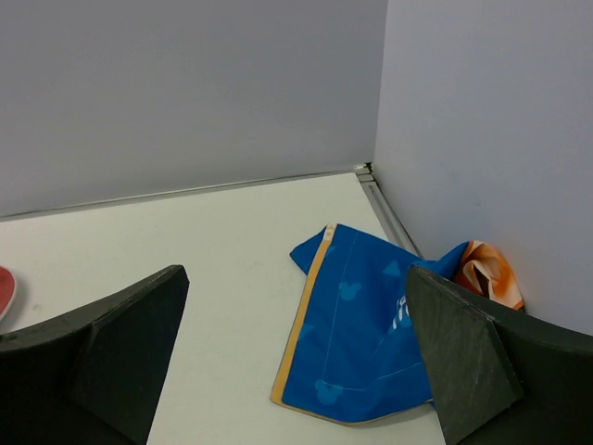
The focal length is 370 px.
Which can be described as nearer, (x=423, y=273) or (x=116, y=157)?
(x=423, y=273)

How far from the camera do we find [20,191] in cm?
78.2

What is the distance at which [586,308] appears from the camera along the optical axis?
343mm

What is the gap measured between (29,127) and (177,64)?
317mm

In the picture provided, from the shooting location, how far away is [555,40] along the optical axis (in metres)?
0.331

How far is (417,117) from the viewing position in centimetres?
61.7

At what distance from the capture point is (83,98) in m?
0.678

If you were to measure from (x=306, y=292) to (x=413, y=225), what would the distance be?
0.863 ft

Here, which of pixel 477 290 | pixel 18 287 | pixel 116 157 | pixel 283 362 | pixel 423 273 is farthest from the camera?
pixel 116 157

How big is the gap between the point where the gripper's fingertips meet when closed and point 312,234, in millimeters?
539

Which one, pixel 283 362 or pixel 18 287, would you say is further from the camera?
pixel 18 287

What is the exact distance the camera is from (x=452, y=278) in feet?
1.594

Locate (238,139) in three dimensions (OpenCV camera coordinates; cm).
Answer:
(-11.7, -17.5, 78.5)

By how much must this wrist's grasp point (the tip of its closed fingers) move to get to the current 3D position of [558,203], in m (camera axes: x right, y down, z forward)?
(0.262, -0.038, 0.208)

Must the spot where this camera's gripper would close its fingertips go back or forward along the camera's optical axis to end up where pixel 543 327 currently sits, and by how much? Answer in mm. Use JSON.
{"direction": "back", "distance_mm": 68}

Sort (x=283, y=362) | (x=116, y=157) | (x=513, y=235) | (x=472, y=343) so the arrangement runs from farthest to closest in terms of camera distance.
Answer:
(x=116, y=157) > (x=283, y=362) > (x=513, y=235) > (x=472, y=343)

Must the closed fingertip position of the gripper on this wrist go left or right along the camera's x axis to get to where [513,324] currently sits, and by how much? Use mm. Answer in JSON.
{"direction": "right", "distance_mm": 50}

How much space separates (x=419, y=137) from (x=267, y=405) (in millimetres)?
480

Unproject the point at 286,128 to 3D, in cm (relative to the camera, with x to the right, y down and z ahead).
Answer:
(-1.4, -19.9, 78.6)

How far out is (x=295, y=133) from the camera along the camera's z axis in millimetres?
797

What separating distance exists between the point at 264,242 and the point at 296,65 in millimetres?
345

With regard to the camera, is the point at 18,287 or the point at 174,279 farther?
the point at 18,287

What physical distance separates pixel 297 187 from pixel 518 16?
0.503 m

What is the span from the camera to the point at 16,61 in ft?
2.038

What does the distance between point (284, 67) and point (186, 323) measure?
19.53 inches

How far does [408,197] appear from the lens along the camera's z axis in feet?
2.313

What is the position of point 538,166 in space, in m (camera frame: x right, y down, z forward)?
(0.254, -0.057, 0.374)
